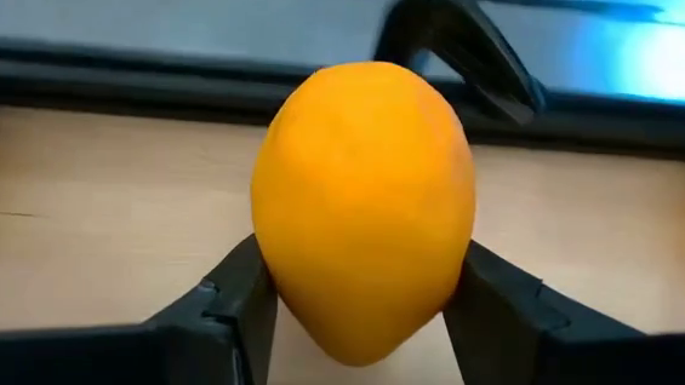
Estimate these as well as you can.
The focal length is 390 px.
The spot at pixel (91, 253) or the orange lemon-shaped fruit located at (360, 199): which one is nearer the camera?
The orange lemon-shaped fruit located at (360, 199)
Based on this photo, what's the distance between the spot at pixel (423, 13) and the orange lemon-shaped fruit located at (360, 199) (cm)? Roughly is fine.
~13cm
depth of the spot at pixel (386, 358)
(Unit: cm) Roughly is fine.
~14cm
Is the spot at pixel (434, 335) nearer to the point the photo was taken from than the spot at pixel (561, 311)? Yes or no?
No
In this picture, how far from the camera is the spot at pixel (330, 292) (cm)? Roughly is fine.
~8cm
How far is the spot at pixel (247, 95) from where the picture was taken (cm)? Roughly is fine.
~16cm
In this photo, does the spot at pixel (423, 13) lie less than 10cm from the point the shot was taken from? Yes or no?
No
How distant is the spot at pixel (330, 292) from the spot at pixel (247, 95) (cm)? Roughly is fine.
~11cm
